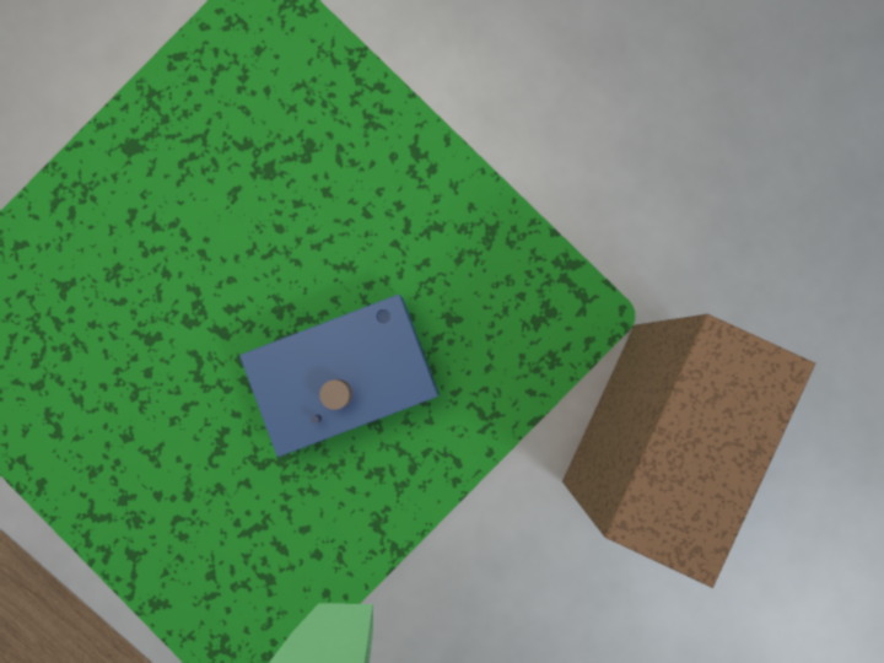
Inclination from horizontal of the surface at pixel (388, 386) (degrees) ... 0°
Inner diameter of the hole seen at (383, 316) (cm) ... 1.0 cm
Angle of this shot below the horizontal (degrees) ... 88°
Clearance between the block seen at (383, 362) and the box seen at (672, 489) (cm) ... 11.2 cm
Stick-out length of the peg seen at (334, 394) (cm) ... 1.8 cm
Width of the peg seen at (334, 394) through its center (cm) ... 2.0 cm
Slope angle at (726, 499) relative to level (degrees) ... 0°
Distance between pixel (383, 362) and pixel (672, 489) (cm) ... 22.5 cm
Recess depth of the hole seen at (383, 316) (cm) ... 0.6 cm
